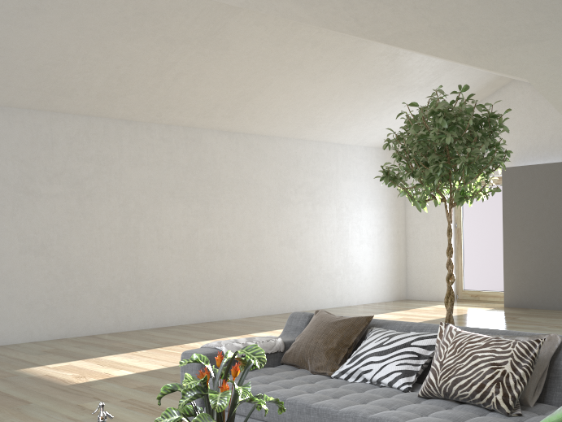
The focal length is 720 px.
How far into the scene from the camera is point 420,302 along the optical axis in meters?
12.7

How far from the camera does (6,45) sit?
7650 millimetres

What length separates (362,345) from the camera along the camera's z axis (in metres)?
3.76

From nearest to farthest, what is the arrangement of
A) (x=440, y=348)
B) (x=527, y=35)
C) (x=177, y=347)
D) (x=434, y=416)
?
(x=434, y=416) < (x=440, y=348) < (x=527, y=35) < (x=177, y=347)

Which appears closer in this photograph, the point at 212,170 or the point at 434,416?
the point at 434,416

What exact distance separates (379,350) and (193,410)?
1543 millimetres

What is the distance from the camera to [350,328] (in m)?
3.95

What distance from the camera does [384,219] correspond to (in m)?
13.0

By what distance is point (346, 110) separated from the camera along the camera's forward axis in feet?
36.5

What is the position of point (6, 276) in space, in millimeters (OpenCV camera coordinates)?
(-3187, 764, 8575)

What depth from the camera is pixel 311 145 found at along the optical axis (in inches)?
467

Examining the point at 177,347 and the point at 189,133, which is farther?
the point at 189,133

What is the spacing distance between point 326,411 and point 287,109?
25.6ft

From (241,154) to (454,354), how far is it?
8002 mm

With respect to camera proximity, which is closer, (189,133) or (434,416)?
(434,416)

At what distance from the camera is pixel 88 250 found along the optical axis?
9.25 meters

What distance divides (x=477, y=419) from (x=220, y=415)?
114cm

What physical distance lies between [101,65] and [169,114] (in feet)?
5.20

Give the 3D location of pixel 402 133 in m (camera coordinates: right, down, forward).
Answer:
(0.74, -0.47, 4.37)

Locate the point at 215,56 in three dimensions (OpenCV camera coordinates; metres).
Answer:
(-0.78, -1.84, 8.81)

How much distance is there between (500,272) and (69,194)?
23.2ft

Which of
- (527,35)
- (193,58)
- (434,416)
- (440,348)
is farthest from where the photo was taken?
(193,58)

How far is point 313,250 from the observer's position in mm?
11782
